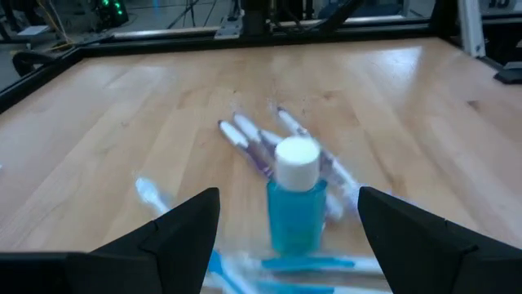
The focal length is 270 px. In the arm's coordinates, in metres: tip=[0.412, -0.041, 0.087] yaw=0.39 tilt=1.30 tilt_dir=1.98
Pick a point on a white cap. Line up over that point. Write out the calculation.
White cap: at (297, 163)
Where the gripper would land: below the picture
Offset right in the picture ≈ 0.006 m
Offset up in the picture ≈ 0.022 m
Picture right, in the arm's axes = (cos(yaw), sin(yaw)) = (cos(0.39), sin(0.39)) = (0.925, 0.380)
Picture up, in the arm's axes = (-sin(yaw), cos(yaw)) = (-0.380, 0.925)
Move = offset right · picture right + offset up · picture up = 0.006 · (0.925, 0.380) + 0.022 · (-0.380, 0.925) = (-0.003, 0.023) m
Target = tip + move = (0.412, -0.041) + (-0.003, 0.023) = (0.409, -0.018) m
Distance to move = √((-0.003)² + 0.023²) = 0.023 m
Lined up to begin with (within 0.02 m)? 0.023 ≥ 0.02, so no
